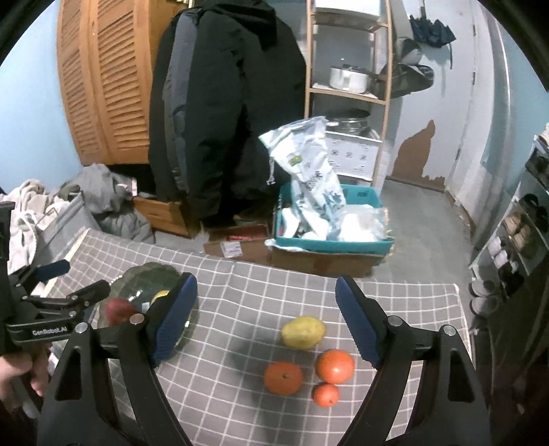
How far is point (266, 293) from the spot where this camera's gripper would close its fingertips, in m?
0.307

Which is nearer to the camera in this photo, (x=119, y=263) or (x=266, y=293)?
(x=266, y=293)

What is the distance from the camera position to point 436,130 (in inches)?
42.75

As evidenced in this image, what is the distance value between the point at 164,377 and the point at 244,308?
216 mm

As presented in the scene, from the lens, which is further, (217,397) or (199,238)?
(199,238)

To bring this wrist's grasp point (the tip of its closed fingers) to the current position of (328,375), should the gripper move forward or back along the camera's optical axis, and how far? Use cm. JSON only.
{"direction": "forward", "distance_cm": 13.0}

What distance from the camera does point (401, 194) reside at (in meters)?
1.341

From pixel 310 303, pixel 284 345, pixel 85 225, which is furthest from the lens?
pixel 85 225

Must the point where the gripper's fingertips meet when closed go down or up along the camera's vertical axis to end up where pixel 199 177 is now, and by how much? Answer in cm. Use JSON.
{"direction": "up", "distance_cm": 16.7}

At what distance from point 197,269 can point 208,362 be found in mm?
212

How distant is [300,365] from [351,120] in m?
0.809

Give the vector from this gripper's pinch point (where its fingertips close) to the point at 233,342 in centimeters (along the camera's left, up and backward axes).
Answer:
(6.0, -18.1, -20.8)

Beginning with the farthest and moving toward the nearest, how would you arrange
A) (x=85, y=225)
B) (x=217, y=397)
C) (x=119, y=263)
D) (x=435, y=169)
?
1. (x=435, y=169)
2. (x=85, y=225)
3. (x=119, y=263)
4. (x=217, y=397)

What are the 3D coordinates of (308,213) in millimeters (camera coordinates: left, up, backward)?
(-125, 26, -612)

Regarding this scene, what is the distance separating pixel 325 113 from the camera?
80.5 cm

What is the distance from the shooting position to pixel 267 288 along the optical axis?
0.424 metres

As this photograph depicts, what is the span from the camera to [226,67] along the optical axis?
1.494 ft

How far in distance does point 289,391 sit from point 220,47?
0.776m

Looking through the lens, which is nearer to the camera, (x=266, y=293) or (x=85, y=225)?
(x=266, y=293)

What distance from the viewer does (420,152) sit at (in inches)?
49.42

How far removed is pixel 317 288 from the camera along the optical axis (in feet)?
1.356

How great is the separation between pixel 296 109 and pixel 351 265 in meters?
0.544

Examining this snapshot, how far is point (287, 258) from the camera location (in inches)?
24.30

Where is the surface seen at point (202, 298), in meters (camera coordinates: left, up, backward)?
(0.130, -0.159, -0.408)

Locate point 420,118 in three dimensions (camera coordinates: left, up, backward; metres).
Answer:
(-1.118, 0.749, -1.090)

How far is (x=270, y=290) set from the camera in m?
0.421

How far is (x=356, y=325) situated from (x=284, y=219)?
22.91 inches
